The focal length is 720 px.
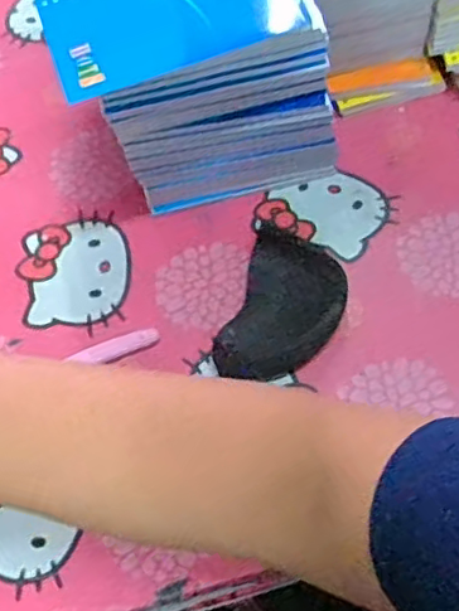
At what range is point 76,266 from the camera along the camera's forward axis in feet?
1.613

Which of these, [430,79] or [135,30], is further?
[430,79]

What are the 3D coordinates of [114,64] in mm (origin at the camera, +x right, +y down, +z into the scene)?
(-60, -127, 384)

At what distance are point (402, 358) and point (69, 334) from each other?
0.212m

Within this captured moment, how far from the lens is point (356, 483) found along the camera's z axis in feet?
0.918

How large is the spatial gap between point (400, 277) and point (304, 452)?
0.217 m

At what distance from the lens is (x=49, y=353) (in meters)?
0.467

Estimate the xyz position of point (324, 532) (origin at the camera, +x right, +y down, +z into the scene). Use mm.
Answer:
(39, 92, 288)

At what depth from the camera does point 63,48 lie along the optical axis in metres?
0.390

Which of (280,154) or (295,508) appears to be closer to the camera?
(295,508)

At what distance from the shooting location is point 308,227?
1.593ft

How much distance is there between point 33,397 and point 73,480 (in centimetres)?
3.6

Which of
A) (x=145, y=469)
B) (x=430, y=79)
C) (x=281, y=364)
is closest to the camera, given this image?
(x=145, y=469)

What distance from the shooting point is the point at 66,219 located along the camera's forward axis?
20.00 inches

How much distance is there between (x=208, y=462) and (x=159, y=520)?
32mm

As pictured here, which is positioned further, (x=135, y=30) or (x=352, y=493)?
(x=135, y=30)

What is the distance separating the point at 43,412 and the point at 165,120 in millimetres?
223

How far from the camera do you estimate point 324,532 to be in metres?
0.288

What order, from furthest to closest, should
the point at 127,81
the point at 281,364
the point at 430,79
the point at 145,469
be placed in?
the point at 430,79
the point at 281,364
the point at 127,81
the point at 145,469

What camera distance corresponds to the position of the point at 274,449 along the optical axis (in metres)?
0.277

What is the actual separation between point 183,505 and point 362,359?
19.1 centimetres

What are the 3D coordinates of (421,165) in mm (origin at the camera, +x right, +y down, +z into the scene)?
(136, -99, 499)

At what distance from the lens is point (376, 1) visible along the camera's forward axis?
0.467 meters
